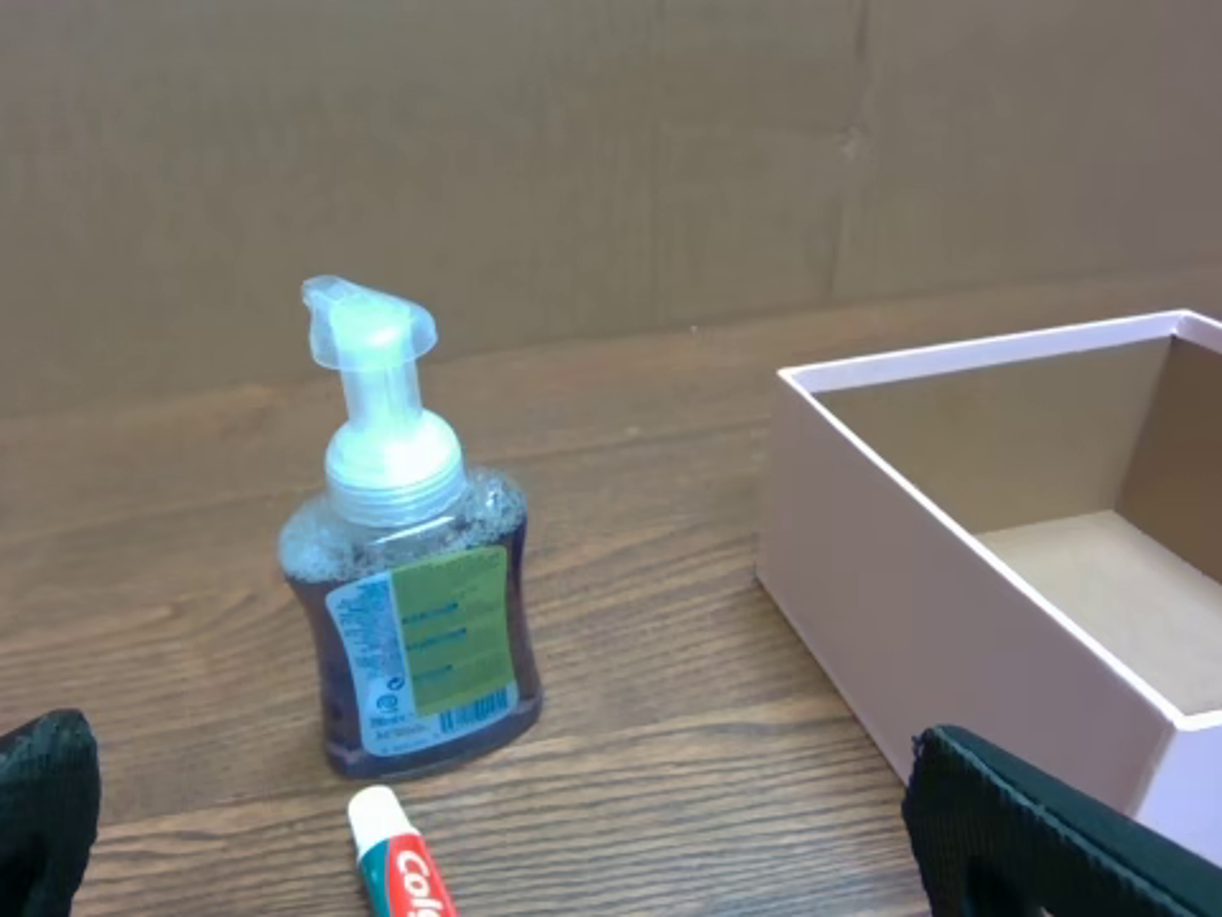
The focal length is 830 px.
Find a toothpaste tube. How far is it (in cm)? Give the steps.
Pixel: (395, 862)
Edge pixels: (363, 872), (424, 846)
Size in the image = √((424 − 363)² + (872 − 846)²) = 66 px
Physical size ≈ 1.9 cm
Depth = focal length × physical size ÷ size in the image = 830 × 1.9 ÷ 66 = 23.9 cm
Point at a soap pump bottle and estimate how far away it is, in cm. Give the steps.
Pixel: (400, 546)
Edge pixels: (280, 534), (526, 514)
Size in the image = √((526 − 280)² + (534 − 514)²) = 247 px
Physical size ≈ 7.9 cm
Depth = focal length × physical size ÷ size in the image = 830 × 7.9 ÷ 247 = 26.5 cm
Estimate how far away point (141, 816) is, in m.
0.291
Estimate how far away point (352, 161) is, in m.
0.546
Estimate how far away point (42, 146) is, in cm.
51.0
